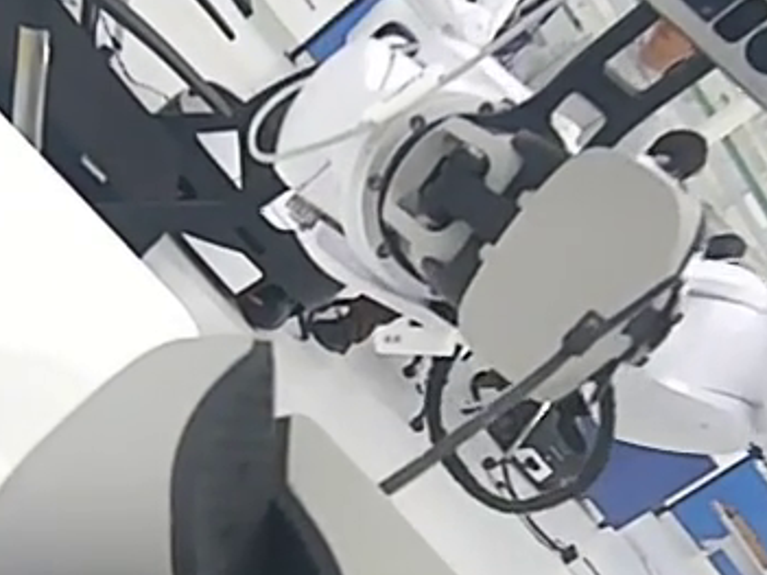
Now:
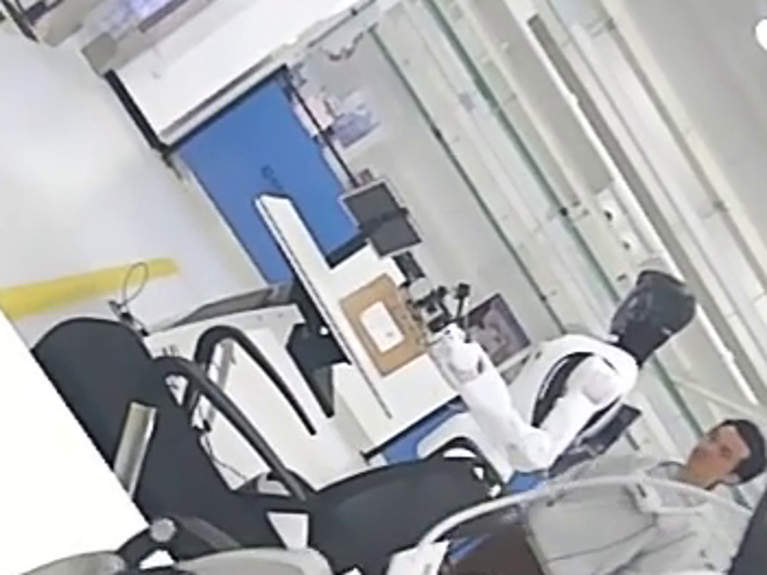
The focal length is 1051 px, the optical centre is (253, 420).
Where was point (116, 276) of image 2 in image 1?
out of view
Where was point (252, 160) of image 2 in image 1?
out of view
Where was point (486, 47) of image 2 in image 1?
out of view
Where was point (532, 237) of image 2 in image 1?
out of view
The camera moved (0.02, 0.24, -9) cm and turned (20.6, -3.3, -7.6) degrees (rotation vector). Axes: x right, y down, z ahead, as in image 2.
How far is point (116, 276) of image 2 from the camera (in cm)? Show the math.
In image 1: out of view, so can't triangulate
Estimated depth ≈ 393.2 cm
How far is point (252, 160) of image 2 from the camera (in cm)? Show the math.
In image 1: out of view, so can't triangulate
Estimated depth ≈ 564.5 cm
